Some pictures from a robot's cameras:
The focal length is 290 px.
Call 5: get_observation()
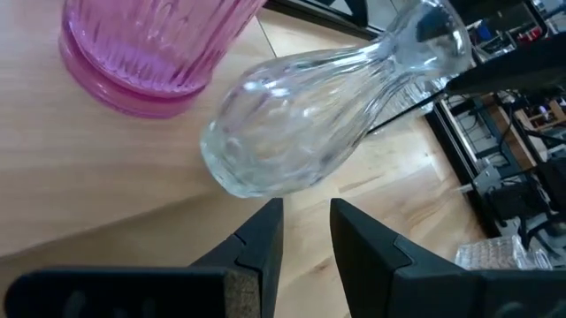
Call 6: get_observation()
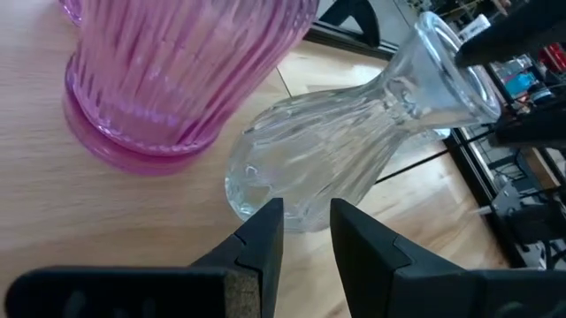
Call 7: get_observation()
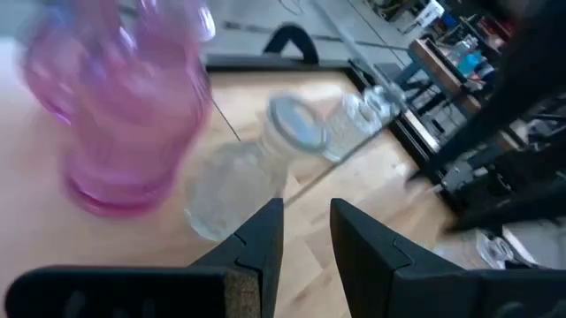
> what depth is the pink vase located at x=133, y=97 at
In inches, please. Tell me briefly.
Roughly 5.3in.
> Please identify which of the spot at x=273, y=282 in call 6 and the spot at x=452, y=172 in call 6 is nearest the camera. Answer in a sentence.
The spot at x=273, y=282 in call 6 is closer.
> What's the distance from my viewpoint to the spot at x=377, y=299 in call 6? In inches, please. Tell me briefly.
2.7in.
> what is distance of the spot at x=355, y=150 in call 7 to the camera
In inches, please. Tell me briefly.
Depth: 18.7in.
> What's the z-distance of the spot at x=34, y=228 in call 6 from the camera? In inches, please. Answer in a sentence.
It's about 5.0in away.
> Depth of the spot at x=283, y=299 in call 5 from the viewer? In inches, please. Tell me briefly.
Roughly 7.6in.
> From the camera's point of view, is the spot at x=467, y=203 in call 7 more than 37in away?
Nope
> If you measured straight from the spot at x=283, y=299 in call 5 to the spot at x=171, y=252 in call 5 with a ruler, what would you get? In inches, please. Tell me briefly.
Roughly 3.3in.
